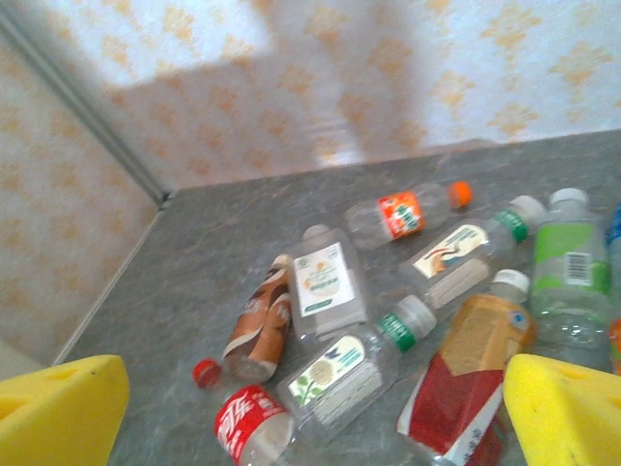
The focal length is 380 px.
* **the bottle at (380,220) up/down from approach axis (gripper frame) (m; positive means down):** 0.119
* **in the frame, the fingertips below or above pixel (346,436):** above
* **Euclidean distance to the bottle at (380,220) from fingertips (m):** 0.378
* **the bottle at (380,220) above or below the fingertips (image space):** above
